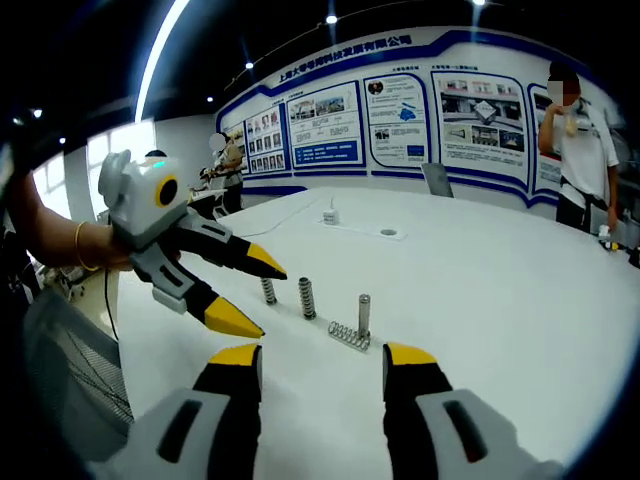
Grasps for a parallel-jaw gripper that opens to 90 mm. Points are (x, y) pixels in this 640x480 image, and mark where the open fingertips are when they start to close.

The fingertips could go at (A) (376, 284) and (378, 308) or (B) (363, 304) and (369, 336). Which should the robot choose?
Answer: B

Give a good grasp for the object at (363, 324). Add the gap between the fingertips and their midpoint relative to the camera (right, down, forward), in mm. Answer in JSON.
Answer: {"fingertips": [[353, 325], [371, 311]], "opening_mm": 30, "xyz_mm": [42, 77, 215]}

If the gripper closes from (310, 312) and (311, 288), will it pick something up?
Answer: Yes

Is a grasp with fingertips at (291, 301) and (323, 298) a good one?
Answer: Yes

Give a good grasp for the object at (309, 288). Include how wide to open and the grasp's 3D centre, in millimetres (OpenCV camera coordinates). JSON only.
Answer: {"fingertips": [[284, 299], [331, 300]], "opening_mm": 60, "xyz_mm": [-20, 66, 256]}

